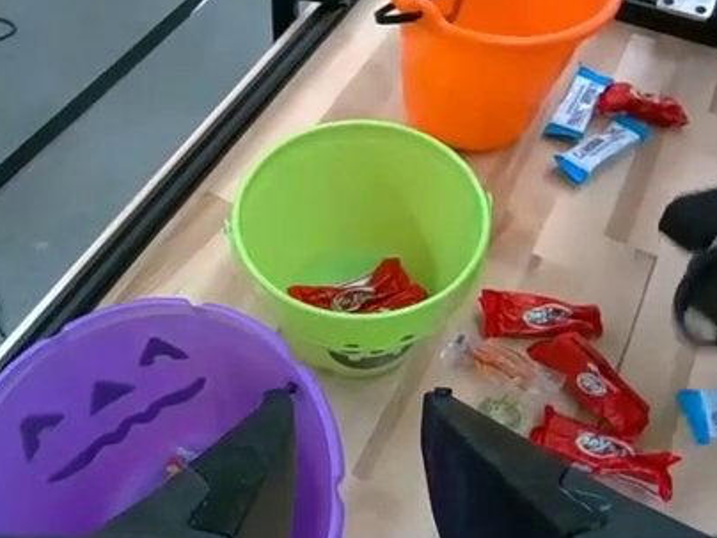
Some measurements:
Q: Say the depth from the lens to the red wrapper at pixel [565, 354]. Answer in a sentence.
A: The red wrapper at pixel [565, 354] lies at roughly 15.5 inches from the camera.
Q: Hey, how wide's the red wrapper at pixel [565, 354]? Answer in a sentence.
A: The width of the red wrapper at pixel [565, 354] is 1.2 inches.
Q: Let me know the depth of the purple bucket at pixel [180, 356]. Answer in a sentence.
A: The camera is separated from the purple bucket at pixel [180, 356] by 12.6 inches.
